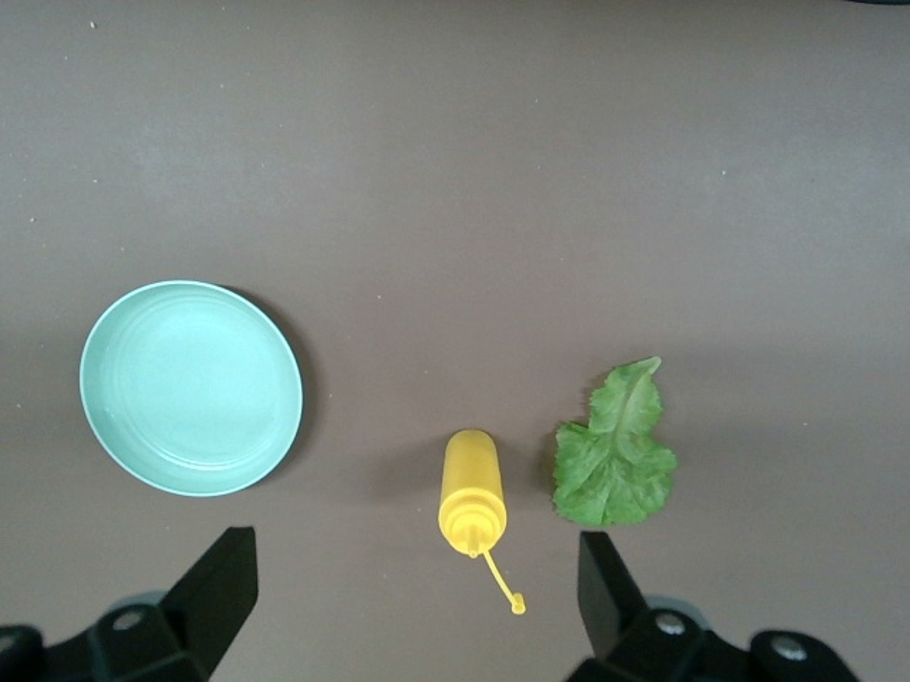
1. If this photo were rotated 90 degrees clockwise, would the green lettuce leaf end up nearer the top or bottom?
Bottom.
2. Explaining to a person looking back at the camera: is the green lettuce leaf on their left or right relative to the yellow squeeze bottle located at (472, 490)?
Left.
3. For someone behind the camera facing the same way, is the mint-green plate located at (191, 385) on their left-hand side?
Yes.
